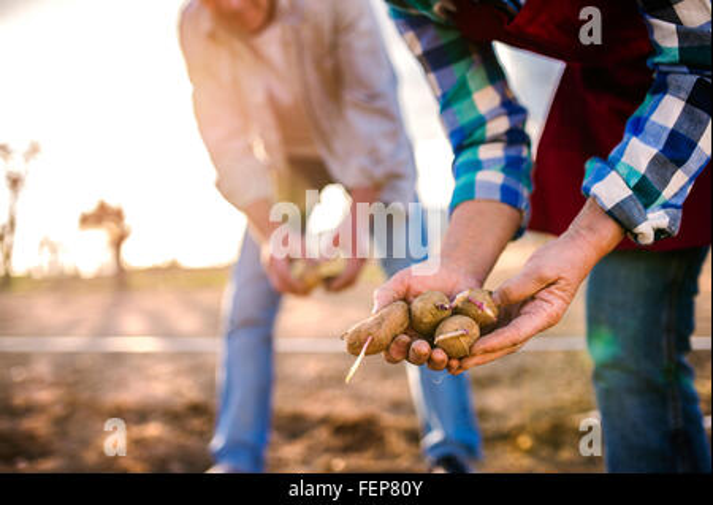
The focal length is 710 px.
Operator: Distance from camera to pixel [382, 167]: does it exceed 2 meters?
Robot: no
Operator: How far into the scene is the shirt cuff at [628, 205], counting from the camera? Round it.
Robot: It's roughly 0.7 meters from the lens.
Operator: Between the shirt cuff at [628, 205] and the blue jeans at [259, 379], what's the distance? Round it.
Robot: Close to 0.9 meters.
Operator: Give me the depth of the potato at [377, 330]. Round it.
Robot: About 0.7 meters.
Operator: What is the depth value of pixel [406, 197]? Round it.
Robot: That's 1.3 meters.
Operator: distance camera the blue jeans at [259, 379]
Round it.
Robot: Depth: 1.4 meters.
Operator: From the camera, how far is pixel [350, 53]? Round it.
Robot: It's roughly 1.3 meters from the lens.
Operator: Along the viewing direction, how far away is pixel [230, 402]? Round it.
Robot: 1.4 meters.
